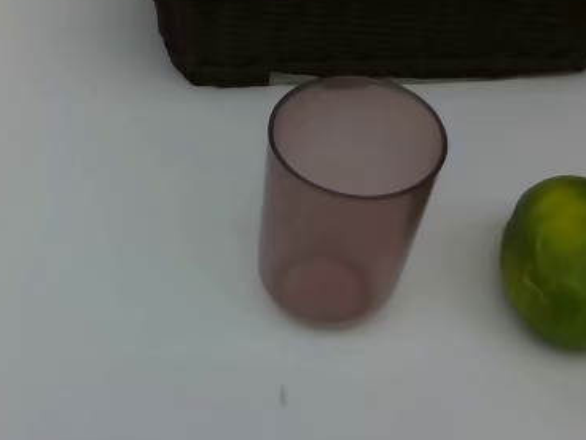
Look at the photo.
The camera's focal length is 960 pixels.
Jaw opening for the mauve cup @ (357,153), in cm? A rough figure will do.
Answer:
About 6 cm
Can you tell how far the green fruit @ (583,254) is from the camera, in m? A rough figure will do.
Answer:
About 0.40 m
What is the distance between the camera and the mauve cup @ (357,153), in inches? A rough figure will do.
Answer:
About 16 in
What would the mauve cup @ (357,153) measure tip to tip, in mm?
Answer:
About 106 mm
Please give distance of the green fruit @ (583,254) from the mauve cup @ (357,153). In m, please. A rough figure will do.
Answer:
About 0.10 m
